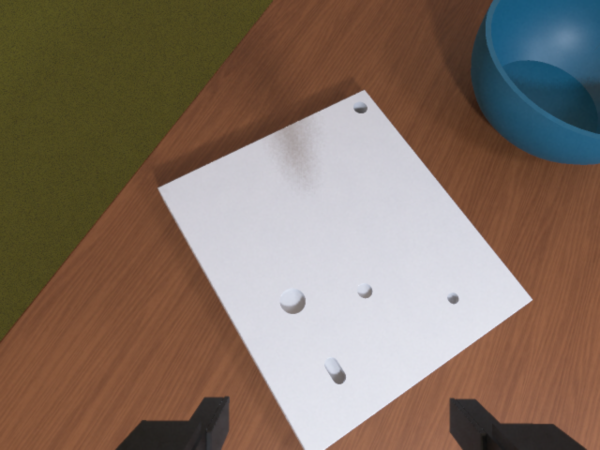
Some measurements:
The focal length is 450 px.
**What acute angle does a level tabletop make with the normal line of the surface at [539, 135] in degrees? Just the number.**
6

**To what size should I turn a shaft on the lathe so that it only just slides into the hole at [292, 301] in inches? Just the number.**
0.7

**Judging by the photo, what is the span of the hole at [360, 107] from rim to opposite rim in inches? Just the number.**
0.4

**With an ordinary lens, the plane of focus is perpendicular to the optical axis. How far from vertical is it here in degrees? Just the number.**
67

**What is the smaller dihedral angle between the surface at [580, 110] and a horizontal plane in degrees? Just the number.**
0

